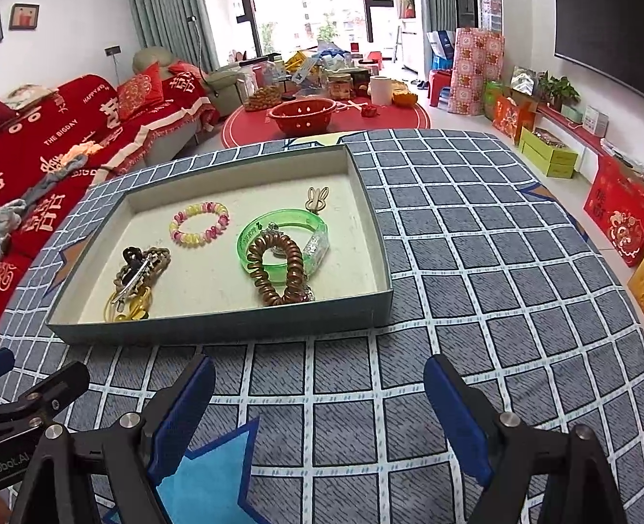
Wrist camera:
> Does the camera see the spot at pixel (222,516) at a greater distance than the spot at pixel (151,162)? Write 1 for yes and 0 for no.
0
> Please report how much more distance separates the camera from the spot at pixel (113,124) than from the spot at pixel (348,485). No need to be exact.
Something like 1.43 meters.
> Would the spot at pixel (295,380) be farther from the viewpoint than the spot at pixel (471,432)? Write 1 for yes and 0 for no.
1
